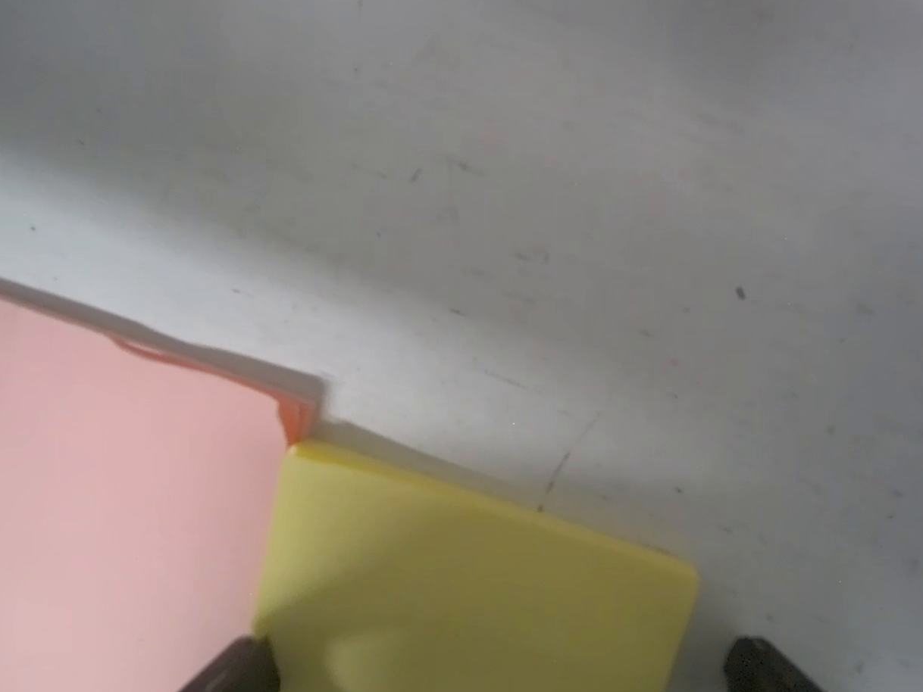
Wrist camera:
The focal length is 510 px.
To have a horizontal scan of the image reach the yellow sticky note at (477, 631) only after the pink note at (72, 574), should it begin at the left or right edge?
left
If I put my fingers on the left side of the pink note at (72, 574), from the camera's view, are they between the pink note at (72, 574) and the yellow sticky note at (477, 631)?
no
